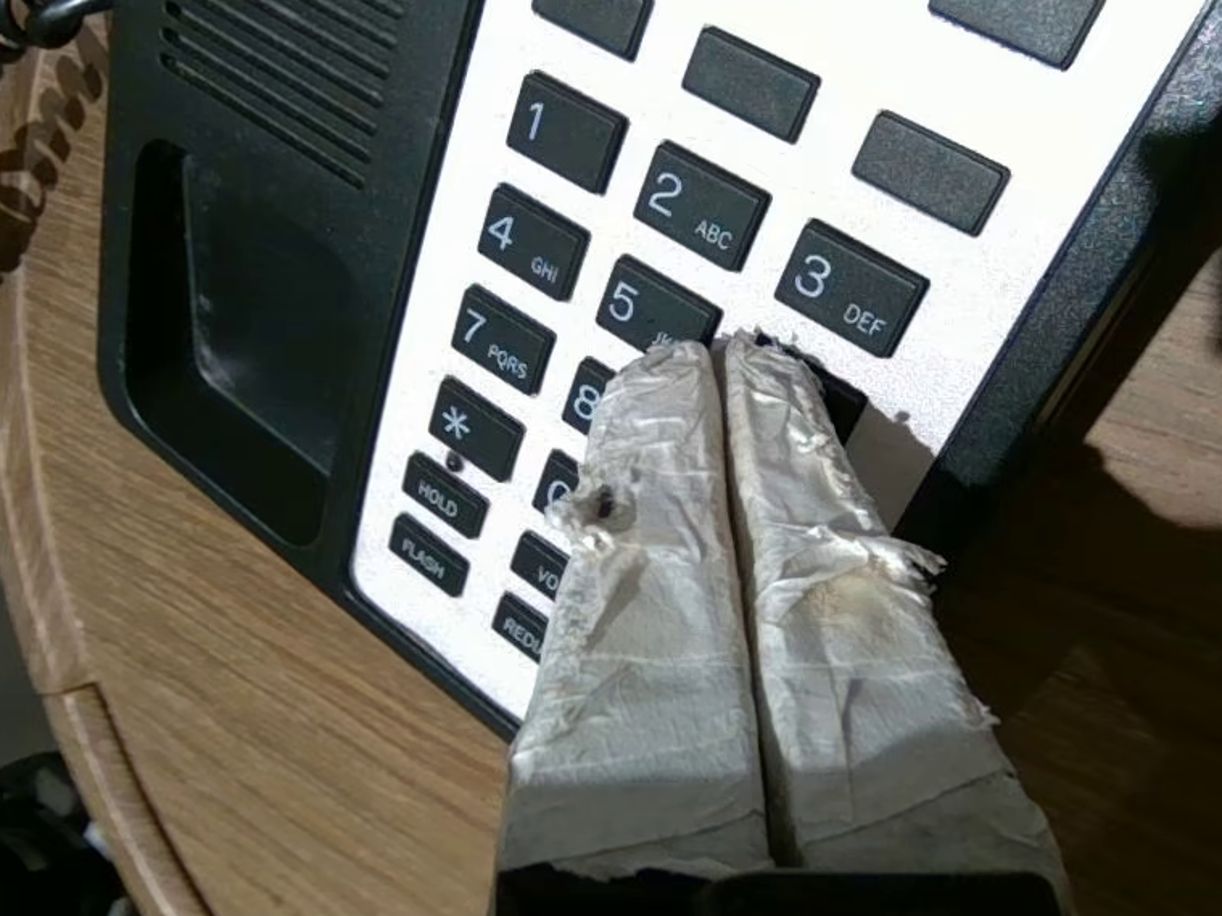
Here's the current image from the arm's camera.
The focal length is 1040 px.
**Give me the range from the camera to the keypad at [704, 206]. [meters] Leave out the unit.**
0.121

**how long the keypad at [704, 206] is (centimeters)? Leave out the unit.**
1.5

